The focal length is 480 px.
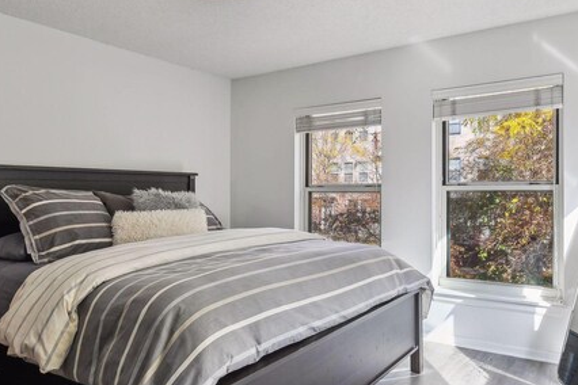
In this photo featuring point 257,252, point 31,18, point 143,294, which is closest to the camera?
point 143,294

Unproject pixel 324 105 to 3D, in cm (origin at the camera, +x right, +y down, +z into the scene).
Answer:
(31, -76, 422)

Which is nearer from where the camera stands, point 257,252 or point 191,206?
point 257,252

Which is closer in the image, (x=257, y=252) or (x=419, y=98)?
(x=257, y=252)

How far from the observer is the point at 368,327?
2.35 m

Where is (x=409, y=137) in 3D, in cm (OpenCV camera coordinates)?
(93, -43, 379)

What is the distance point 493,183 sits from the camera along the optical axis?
354 cm

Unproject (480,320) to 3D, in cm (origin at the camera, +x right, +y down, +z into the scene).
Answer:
(138, 92, 346)

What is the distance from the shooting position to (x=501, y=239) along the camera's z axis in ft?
11.6

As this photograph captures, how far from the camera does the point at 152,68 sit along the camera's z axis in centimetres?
400

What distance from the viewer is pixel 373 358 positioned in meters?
2.42

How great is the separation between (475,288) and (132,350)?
2808mm

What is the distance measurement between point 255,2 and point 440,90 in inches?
62.1

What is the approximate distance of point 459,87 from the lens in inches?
141

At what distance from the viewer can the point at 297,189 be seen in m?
4.45

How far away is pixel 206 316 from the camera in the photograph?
1.54m

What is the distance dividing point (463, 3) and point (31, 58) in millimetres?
2807

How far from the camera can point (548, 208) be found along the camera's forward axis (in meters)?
3.36

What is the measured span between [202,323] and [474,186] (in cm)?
270

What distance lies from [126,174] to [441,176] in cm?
242

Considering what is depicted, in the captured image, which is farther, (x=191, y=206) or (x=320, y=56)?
(x=320, y=56)

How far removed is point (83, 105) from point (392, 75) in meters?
2.39

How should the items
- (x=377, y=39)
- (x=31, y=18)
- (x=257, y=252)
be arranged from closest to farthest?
(x=257, y=252), (x=31, y=18), (x=377, y=39)
